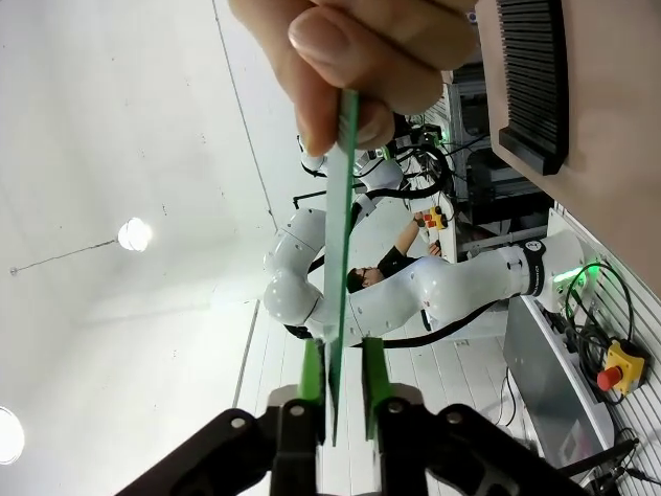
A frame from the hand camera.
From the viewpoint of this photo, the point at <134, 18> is 3.61 m away.
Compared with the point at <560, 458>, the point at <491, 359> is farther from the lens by 2.15 m.
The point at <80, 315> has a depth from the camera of 4.33 m.
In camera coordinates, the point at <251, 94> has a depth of 4.30 m.
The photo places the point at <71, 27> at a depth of 3.51 m.
